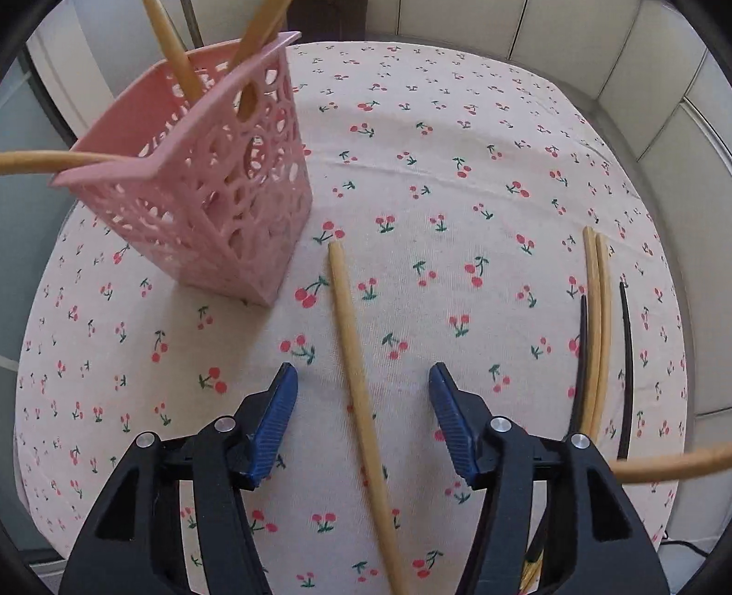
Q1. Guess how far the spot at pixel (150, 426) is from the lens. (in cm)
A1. Around 10.9 cm

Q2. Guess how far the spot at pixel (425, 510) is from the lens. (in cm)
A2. Around 10.1 cm

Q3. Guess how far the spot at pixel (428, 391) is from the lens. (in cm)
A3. Around 12.2 cm

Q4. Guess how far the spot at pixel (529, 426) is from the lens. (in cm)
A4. Around 11.4 cm

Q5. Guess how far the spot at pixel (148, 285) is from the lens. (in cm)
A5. Around 13.9 cm

